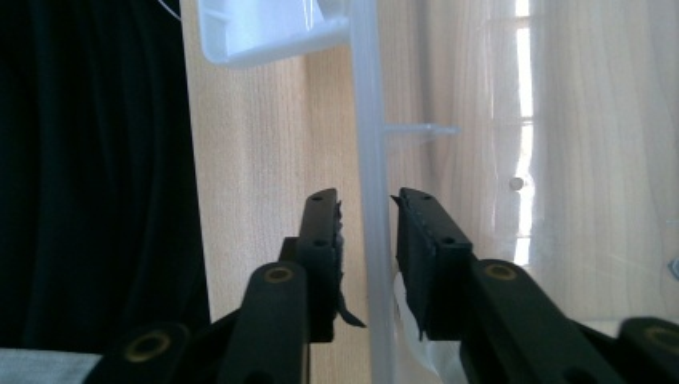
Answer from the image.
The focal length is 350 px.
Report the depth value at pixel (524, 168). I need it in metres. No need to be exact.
roughly 0.17 metres
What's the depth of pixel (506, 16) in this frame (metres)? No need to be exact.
roughly 0.16 metres
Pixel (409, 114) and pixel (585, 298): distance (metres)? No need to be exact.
roughly 0.13 metres
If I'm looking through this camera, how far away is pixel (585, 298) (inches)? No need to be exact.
roughly 7 inches
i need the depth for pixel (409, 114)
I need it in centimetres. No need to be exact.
roughly 17 centimetres
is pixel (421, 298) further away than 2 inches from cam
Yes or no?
yes
